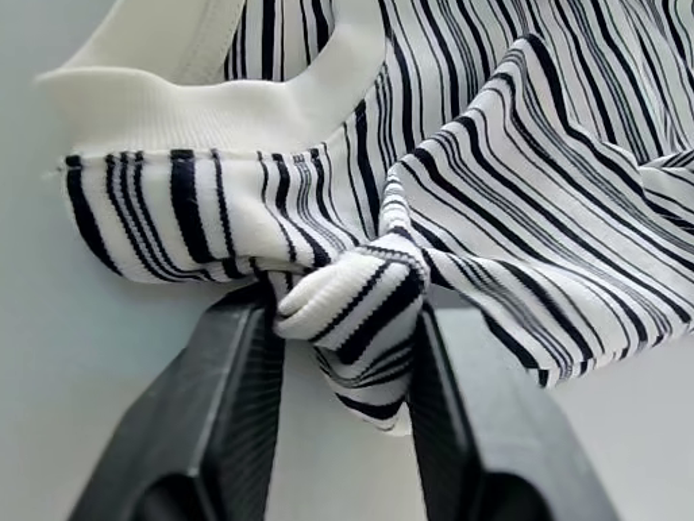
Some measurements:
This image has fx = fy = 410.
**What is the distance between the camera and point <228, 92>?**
10.0 cm

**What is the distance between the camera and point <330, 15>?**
13.0 cm

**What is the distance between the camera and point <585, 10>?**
18.2 cm

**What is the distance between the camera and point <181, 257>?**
7.8 cm

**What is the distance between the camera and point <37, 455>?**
8.1 cm

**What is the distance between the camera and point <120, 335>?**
8.2 cm

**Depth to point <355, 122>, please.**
11.8 cm

